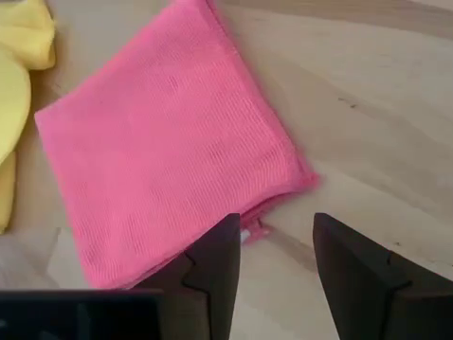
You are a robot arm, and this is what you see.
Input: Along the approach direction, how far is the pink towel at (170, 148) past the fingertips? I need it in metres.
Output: about 0.092 m
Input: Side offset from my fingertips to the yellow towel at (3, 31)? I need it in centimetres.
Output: left: 22.2 cm
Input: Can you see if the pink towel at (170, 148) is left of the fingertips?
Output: yes
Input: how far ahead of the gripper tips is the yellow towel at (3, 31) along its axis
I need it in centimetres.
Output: about 18.4 cm
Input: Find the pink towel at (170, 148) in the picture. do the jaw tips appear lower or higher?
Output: lower
